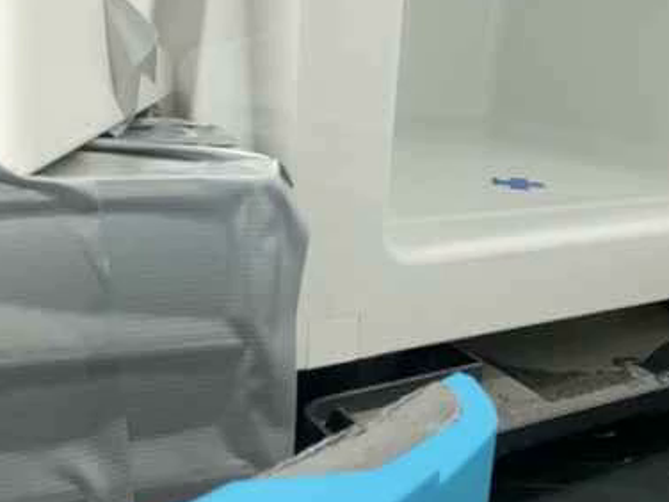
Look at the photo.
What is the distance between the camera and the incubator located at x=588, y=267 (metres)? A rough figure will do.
~0.29m
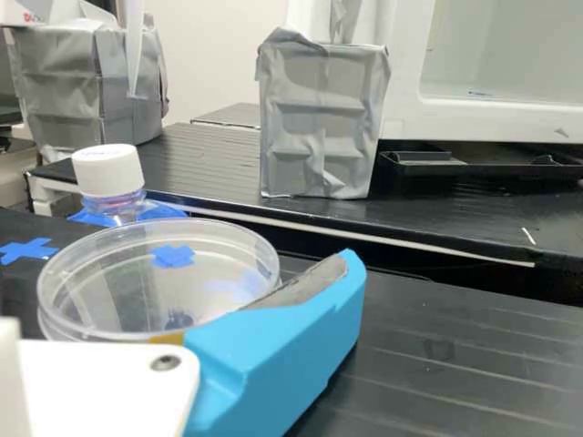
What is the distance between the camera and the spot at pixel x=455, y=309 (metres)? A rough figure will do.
~0.17m
